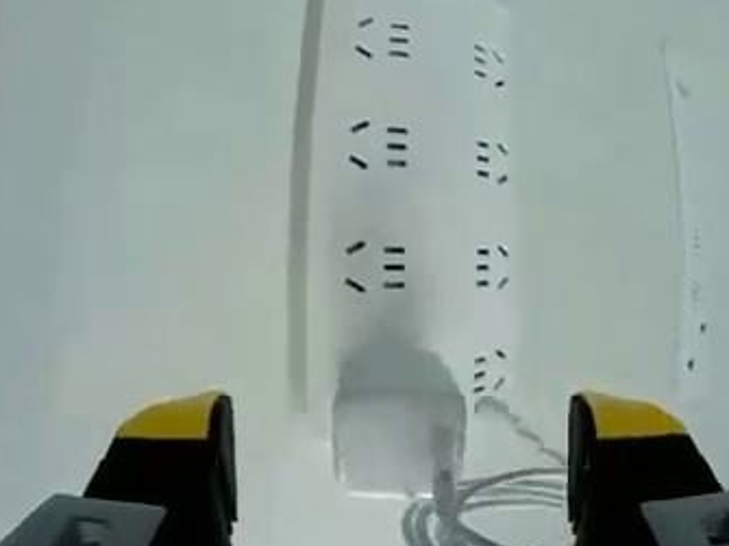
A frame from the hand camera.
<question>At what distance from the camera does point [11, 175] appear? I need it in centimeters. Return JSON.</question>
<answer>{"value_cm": 13.5}</answer>
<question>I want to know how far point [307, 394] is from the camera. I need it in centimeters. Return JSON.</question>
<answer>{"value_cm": 17.6}</answer>
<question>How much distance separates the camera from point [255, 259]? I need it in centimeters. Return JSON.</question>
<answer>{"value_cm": 17.2}</answer>
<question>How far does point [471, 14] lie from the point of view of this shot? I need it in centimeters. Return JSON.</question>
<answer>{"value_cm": 17.2}</answer>
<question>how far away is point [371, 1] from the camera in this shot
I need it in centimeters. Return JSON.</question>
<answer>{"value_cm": 16.0}</answer>
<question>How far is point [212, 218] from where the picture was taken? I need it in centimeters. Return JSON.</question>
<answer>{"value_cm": 16.6}</answer>
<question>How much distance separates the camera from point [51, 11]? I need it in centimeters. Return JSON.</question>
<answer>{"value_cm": 13.3}</answer>
